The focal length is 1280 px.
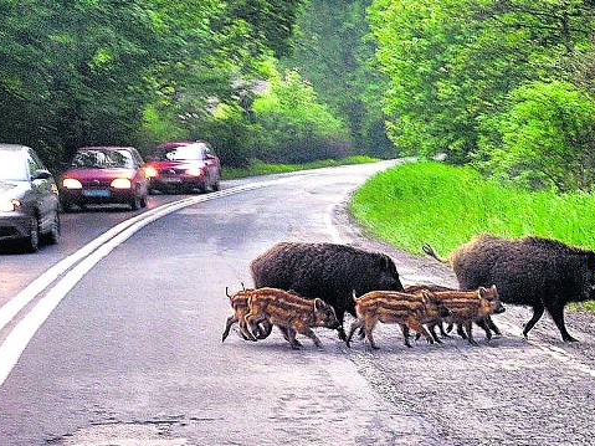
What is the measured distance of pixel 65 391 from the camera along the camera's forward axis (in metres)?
8.29

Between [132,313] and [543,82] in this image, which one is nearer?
[132,313]

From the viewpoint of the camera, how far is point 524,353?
32.9 feet

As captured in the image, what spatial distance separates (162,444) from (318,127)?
231 feet

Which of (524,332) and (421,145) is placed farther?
(421,145)

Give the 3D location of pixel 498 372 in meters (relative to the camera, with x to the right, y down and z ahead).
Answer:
(1.43, 1.06, 9.16)

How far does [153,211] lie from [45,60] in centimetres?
439

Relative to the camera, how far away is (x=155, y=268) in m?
16.4

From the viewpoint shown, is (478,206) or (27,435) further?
(478,206)

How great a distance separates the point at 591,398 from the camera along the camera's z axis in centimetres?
819

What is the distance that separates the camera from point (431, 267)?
17.2 m

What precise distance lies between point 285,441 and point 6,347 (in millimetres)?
3748

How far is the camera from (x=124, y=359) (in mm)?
9565

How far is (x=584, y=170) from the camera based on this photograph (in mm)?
25760

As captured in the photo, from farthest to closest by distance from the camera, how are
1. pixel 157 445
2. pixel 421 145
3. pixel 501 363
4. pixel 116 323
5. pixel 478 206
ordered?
1. pixel 421 145
2. pixel 478 206
3. pixel 116 323
4. pixel 501 363
5. pixel 157 445

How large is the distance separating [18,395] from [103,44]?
2322 cm

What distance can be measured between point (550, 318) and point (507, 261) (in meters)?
1.24

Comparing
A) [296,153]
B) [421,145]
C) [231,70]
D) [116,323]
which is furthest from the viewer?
[296,153]

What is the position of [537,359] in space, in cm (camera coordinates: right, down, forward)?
(181, 103, 973)

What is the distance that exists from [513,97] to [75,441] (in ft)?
72.0

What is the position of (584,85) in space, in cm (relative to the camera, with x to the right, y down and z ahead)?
(569, -273, 2549)

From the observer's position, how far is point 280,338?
1076cm

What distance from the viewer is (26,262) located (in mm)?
17118
